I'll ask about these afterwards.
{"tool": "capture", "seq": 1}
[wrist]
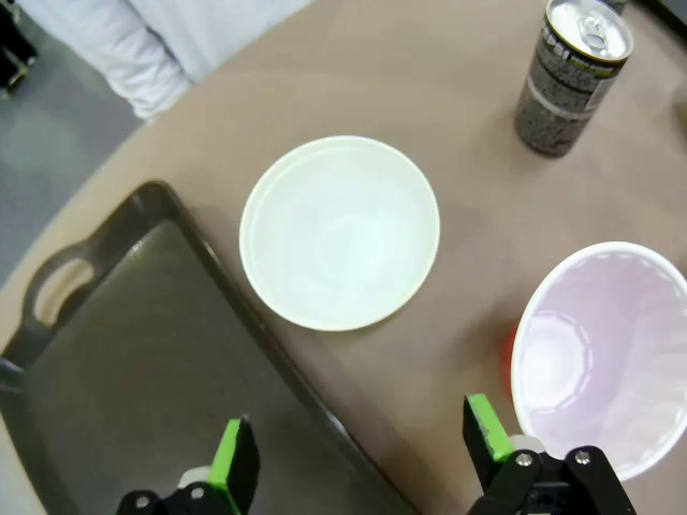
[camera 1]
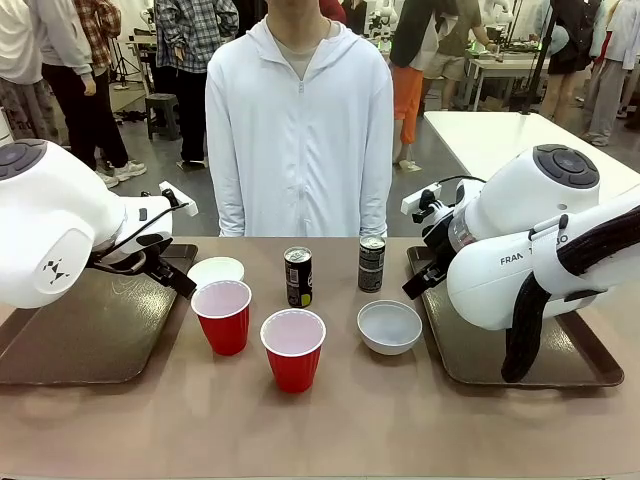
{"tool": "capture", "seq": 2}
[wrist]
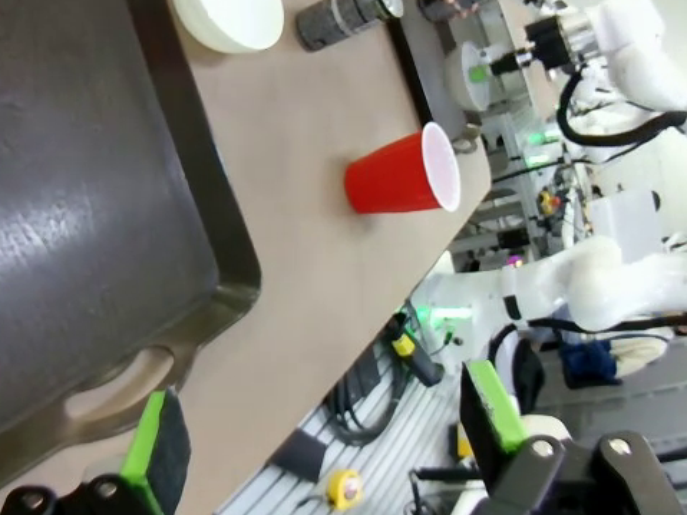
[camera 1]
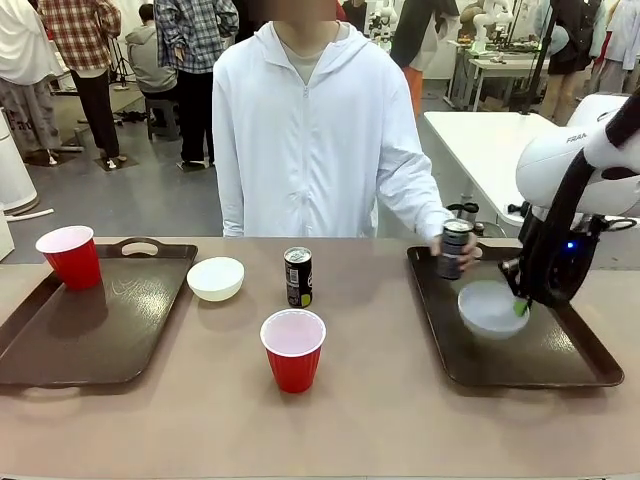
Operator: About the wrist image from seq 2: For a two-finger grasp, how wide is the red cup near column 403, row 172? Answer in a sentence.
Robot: The red cup near column 403, row 172 is approximately 79mm in width.
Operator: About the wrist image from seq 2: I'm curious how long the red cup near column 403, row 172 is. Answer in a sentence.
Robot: The length of the red cup near column 403, row 172 is about 130mm.
